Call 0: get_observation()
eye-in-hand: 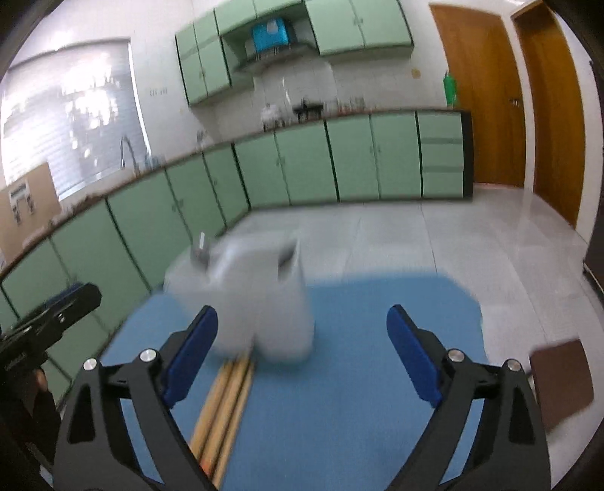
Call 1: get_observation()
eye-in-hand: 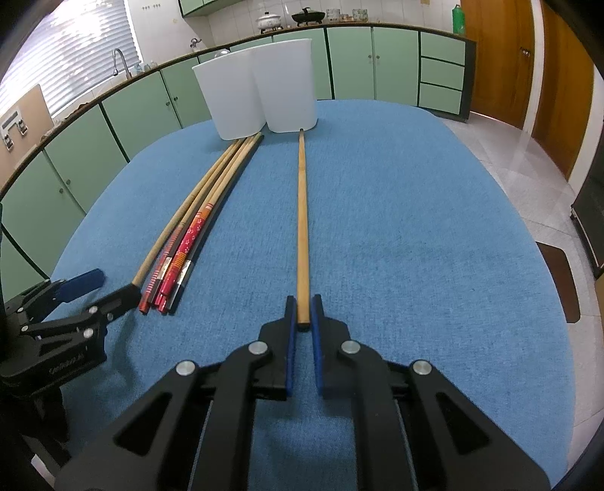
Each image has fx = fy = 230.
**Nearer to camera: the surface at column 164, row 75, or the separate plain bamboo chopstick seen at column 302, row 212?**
separate plain bamboo chopstick seen at column 302, row 212

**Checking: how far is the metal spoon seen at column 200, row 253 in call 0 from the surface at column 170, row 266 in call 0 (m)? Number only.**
1.44

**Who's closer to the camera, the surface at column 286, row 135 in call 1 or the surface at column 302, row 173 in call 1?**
surface at column 302, row 173 in call 1

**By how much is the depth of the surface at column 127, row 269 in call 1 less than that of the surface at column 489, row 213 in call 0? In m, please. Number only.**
1.20

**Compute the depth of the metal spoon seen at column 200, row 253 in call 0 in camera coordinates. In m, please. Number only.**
0.26

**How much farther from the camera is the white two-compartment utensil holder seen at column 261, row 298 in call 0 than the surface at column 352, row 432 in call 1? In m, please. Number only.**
0.12

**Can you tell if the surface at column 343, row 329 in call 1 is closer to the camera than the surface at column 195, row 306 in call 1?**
Yes.

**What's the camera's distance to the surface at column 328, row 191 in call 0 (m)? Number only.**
1.99

